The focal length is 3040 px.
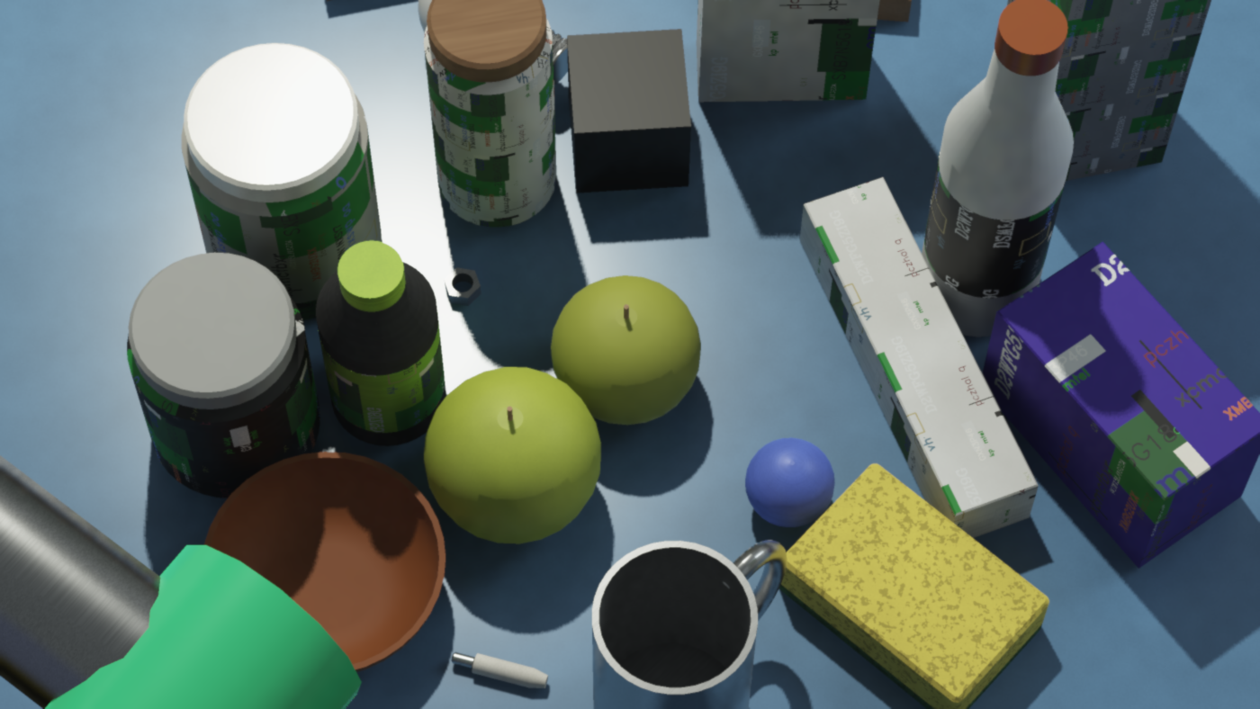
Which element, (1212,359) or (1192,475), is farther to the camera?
(1212,359)

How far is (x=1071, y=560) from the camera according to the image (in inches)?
57.26

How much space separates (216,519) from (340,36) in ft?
0.981

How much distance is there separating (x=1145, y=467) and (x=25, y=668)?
56.0 centimetres

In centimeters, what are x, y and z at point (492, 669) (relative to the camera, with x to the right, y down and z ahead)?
(-6.4, 14.7, 141.7)

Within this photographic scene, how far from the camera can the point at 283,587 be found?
1441 mm

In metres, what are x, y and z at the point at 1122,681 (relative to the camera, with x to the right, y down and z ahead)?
(0.231, 0.154, 1.426)

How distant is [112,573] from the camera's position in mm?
1064

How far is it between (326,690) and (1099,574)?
51.0 cm

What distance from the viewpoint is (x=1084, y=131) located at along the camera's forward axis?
4.960 feet

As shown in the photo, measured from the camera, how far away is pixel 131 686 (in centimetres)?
103.7

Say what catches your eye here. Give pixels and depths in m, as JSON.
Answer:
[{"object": "bottle", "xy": [381, 345], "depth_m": 1.400}]

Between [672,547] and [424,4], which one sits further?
[424,4]

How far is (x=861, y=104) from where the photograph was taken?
157.4 cm

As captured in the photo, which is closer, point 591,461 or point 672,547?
point 672,547

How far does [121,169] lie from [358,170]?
0.181 m

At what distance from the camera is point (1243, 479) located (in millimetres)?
1445

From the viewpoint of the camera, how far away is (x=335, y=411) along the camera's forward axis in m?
1.483
